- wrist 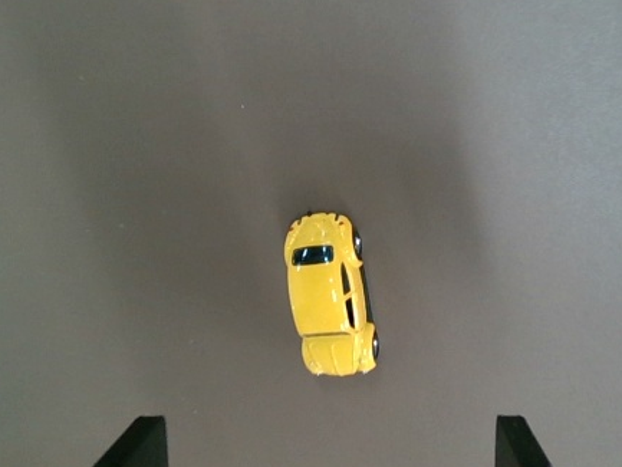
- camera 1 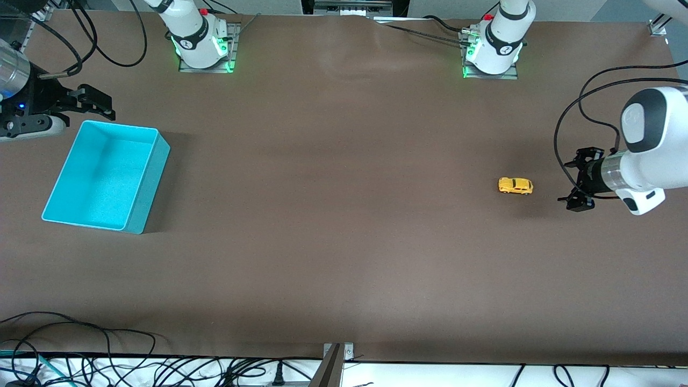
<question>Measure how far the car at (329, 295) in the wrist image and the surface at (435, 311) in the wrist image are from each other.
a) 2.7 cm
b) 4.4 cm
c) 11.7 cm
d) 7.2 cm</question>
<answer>d</answer>
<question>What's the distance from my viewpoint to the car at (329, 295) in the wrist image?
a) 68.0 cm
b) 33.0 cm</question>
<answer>b</answer>
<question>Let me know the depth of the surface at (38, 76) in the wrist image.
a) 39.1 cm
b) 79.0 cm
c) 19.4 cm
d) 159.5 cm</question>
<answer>a</answer>
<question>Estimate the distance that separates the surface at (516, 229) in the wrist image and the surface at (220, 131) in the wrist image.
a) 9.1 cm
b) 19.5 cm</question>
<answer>b</answer>
